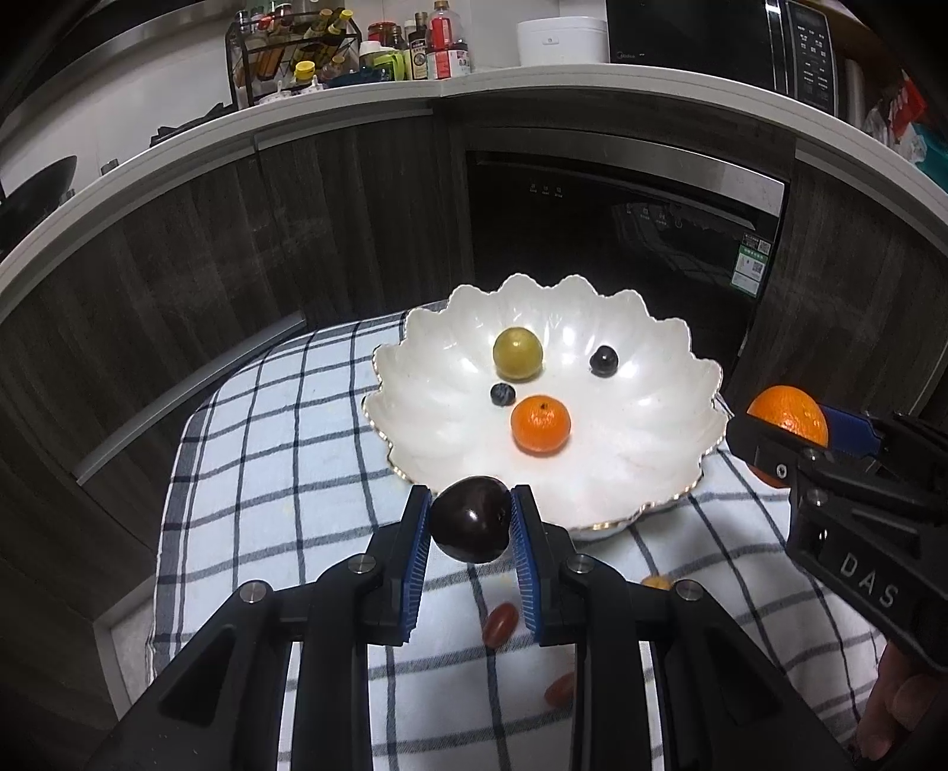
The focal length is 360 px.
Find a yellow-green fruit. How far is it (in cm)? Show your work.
Position in the image: (518, 351)
Edge pixels: (517, 327), (517, 380)
Apparent span = 380 - 327 = 53 px
Real span ~ 5.0 cm
Depth = focal length * real span / apparent span = 360 * 5.0 / 53 = 34.0 cm
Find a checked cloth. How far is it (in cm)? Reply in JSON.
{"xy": [284, 483], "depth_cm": 28.8}
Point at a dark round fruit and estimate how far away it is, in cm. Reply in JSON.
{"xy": [468, 518], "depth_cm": 10.4}
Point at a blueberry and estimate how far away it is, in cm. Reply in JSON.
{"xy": [502, 394], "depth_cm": 32.3}
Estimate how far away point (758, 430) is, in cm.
10.7
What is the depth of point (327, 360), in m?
0.41
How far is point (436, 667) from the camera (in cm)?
18.2
